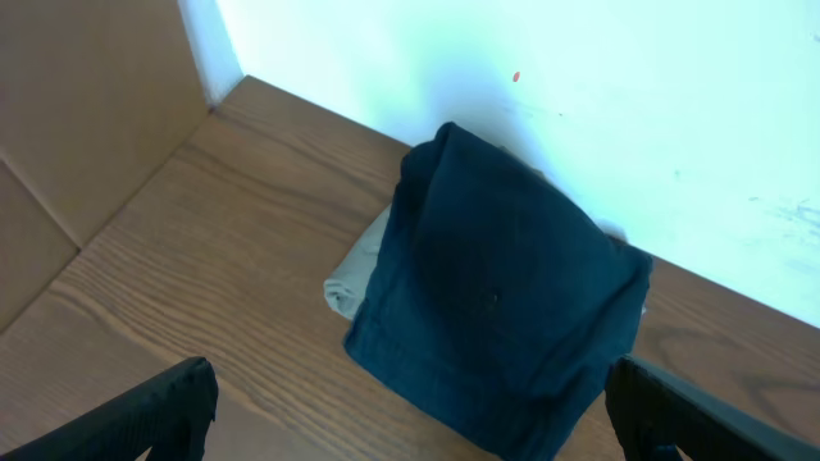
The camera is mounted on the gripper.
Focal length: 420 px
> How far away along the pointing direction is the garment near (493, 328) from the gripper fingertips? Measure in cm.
23.1 cm
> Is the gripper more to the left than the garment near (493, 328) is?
Yes
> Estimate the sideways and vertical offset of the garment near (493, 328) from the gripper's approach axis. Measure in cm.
Right by 7.4 cm; down by 17.5 cm
